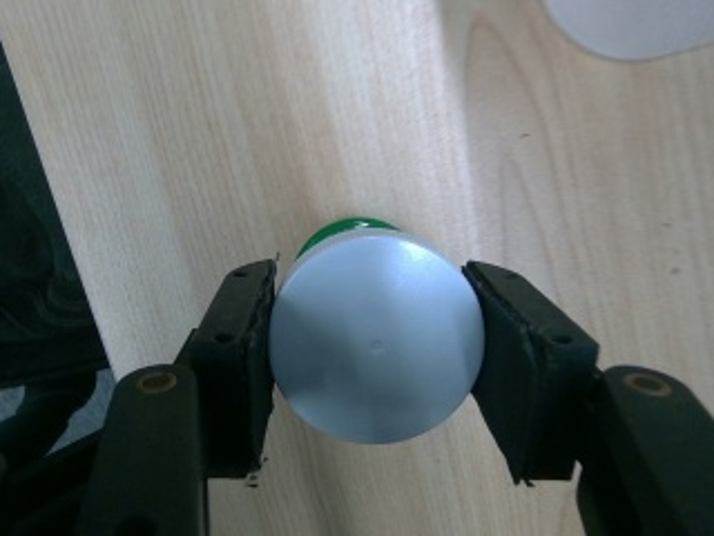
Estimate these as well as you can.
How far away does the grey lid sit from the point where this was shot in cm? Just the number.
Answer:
7.9
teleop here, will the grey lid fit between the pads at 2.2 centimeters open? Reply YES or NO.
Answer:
NO
